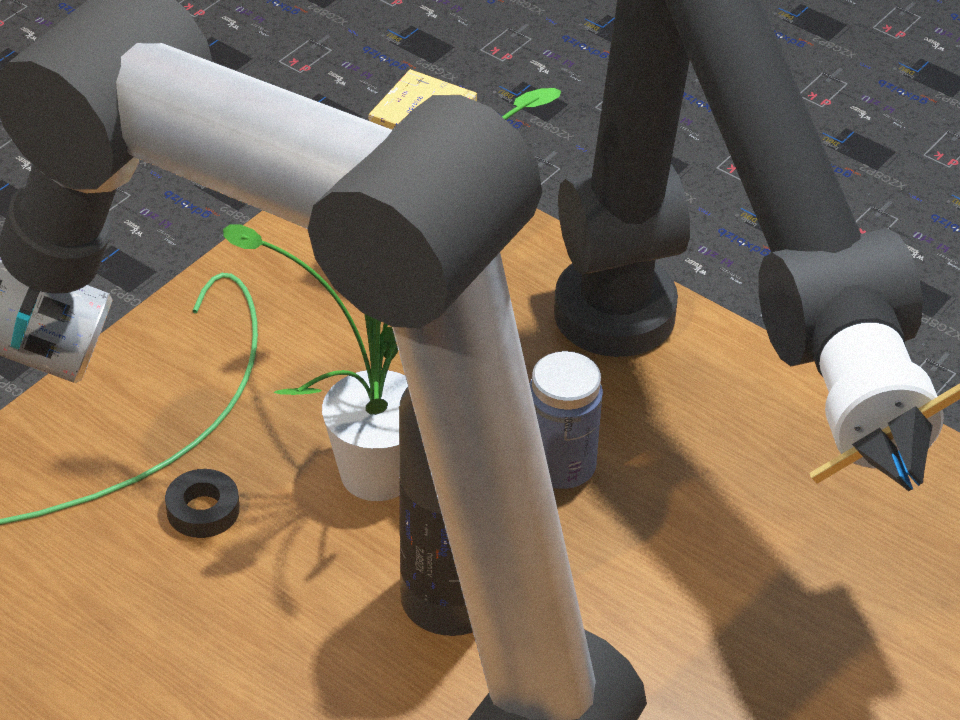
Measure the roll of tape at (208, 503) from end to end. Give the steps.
Real span ≈ 6.4 cm
Endpoints: (165, 503), (238, 503)
Span in pixels = 238 − 165 = 73 px
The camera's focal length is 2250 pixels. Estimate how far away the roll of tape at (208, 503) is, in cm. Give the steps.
Depth = focal length × real span ÷ span in pixels = 2250 × 6.4 ÷ 73 = 197.3 cm
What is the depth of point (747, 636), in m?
1.902
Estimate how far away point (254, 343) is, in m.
2.129
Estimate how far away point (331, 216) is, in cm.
136.3
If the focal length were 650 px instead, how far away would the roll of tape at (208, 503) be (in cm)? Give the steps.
Depth = focal length × real span ÷ span in pixels = 650 × 6.4 ÷ 73 = 57.0 cm
